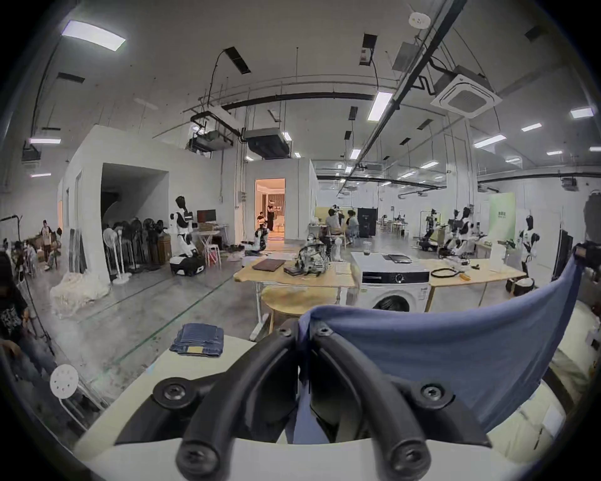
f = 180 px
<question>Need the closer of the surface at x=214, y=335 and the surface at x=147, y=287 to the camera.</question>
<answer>the surface at x=214, y=335</answer>
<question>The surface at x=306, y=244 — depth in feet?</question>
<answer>4.9 ft</answer>
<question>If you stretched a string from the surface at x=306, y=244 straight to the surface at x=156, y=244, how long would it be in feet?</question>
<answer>12.9 ft</answer>
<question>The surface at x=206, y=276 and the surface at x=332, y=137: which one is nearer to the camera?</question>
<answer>the surface at x=206, y=276</answer>
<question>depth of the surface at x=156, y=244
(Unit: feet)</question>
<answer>11.0 ft</answer>
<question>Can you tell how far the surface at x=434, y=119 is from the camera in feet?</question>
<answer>15.0 ft</answer>
